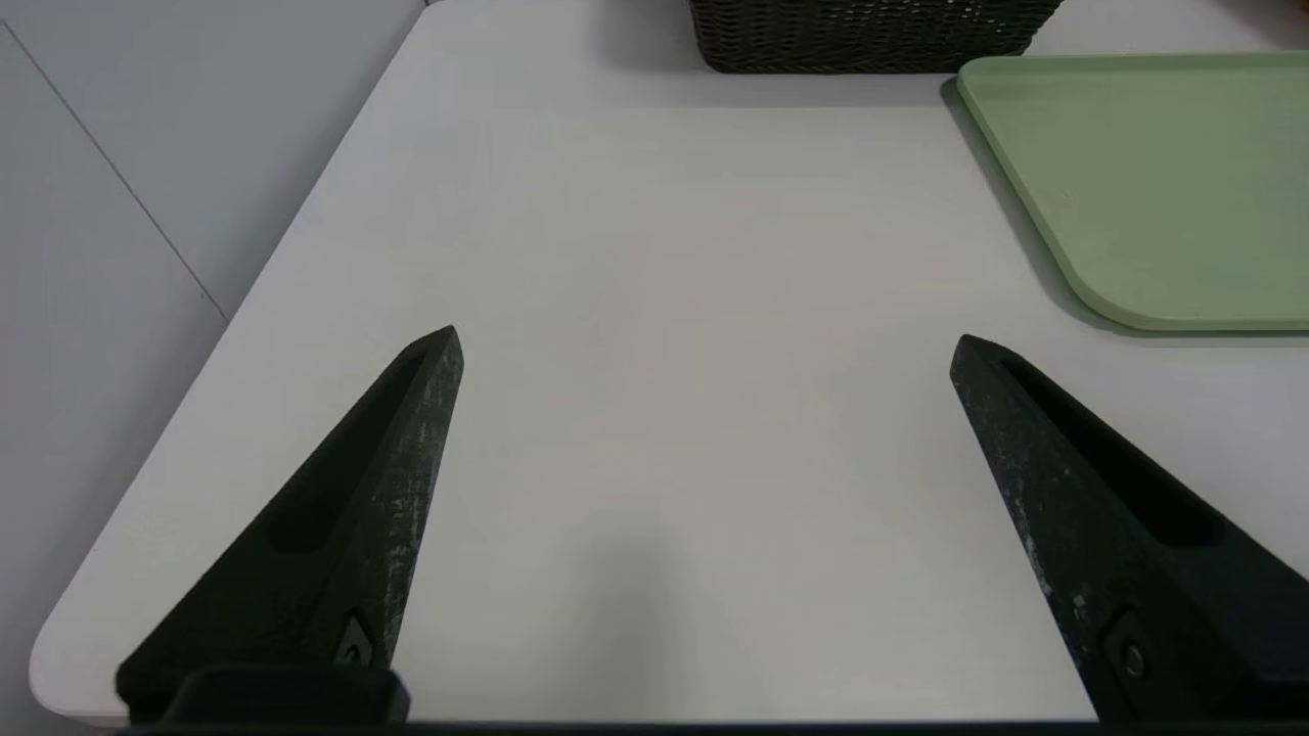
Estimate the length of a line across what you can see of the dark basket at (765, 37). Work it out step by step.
Actual size ≈ 23.4 cm
Edge pixels: (697, 36), (1031, 36)
Size in the image = 1031 - 697 = 334 px
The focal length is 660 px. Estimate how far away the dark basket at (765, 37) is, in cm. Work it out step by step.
Depth = focal length · actual size / size in the image = 660 · 23.4 / 334 = 46.2 cm
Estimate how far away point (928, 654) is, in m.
0.219
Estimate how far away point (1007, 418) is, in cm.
10.5
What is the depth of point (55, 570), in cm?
25.7
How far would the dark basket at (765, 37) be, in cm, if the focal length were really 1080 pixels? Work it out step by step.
Depth = focal length · actual size / size in the image = 1080 · 23.4 / 334 = 75.7 cm
